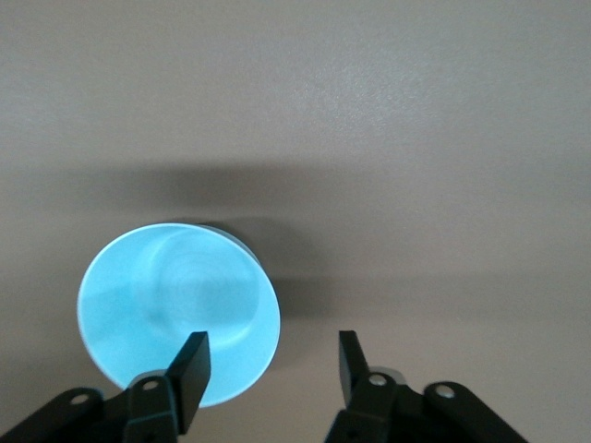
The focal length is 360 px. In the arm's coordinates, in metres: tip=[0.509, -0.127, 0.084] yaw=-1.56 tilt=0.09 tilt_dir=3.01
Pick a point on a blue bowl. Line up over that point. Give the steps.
Blue bowl: at (164, 281)
Where the gripper would land: (283, 277)
Offset right in the image ≈ -0.085 m
Offset up in the image ≈ -0.001 m
Image right, in the arm's axes = (cos(yaw), sin(yaw)) = (cos(-1.56), sin(-1.56)) = (0.011, -1.000)
Image up, in the arm's axes = (-sin(yaw), cos(yaw)) = (1.000, 0.011)
Move = offset right × image right + offset up × image up = -0.085 × (0.011, -1.000) + (-0.001) × (1.000, 0.011) = (-0.002, 0.085) m
New position = tip + move = (0.509, -0.127) + (-0.002, 0.085) = (0.507, -0.042) m
Length of the move = √((-0.002)² + 0.085²) = 0.085 m
Lined up to begin with (within 0.02 m)? 0.085 ≥ 0.02, so no
